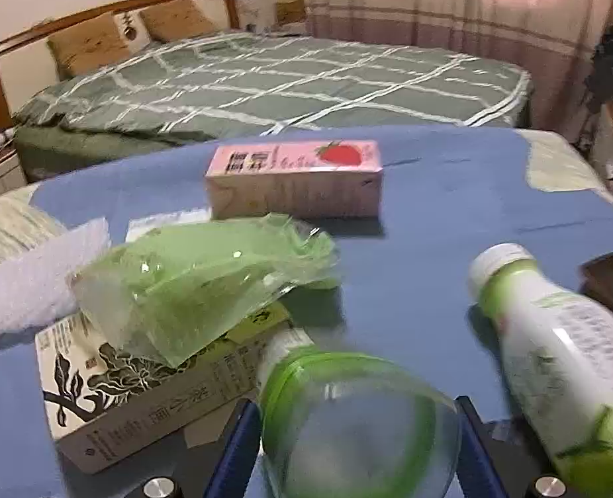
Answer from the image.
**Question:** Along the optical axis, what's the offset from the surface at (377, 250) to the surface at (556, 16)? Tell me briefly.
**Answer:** Estimated 178 cm.

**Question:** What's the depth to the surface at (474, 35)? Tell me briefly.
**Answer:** Close to 246 cm.

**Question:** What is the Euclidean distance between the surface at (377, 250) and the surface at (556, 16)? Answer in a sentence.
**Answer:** The distance is about 289 cm.

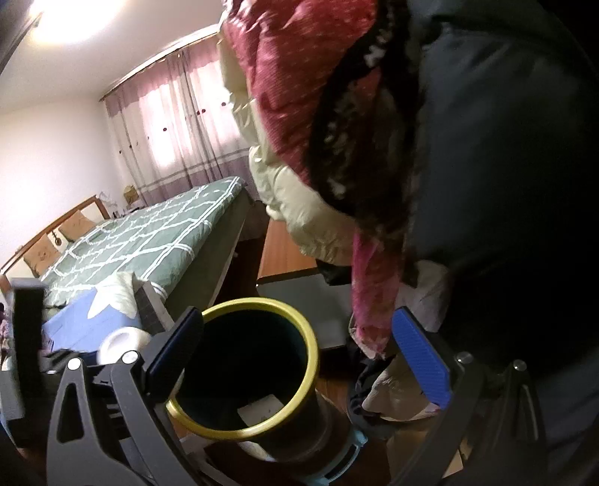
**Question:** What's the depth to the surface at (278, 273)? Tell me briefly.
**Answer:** Close to 64 cm.

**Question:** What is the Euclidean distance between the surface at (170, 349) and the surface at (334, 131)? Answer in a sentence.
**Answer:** The distance is about 16 cm.

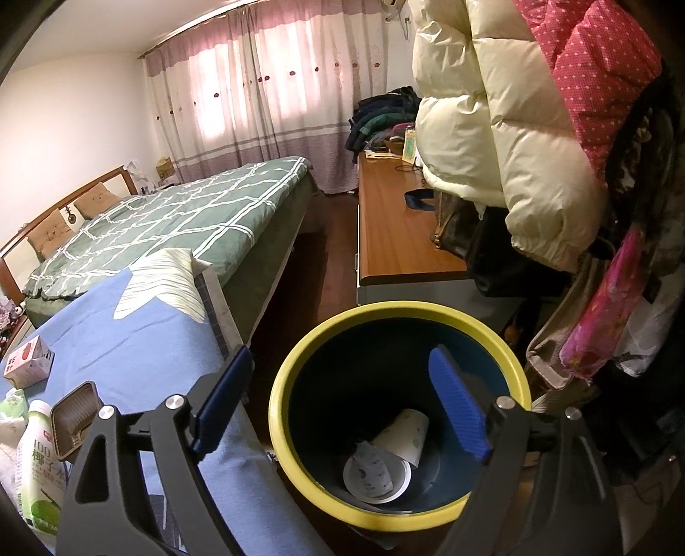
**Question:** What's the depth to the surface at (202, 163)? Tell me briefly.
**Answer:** Close to 264 cm.

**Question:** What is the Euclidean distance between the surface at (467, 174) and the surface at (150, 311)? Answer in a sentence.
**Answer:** The distance is about 38 cm.

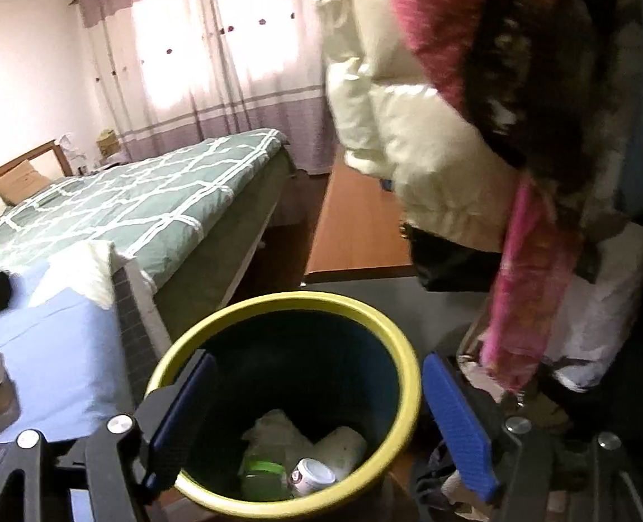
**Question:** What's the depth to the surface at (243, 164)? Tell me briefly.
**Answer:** Close to 148 cm.

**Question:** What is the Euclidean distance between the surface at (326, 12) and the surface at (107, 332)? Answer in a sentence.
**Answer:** The distance is about 38 cm.

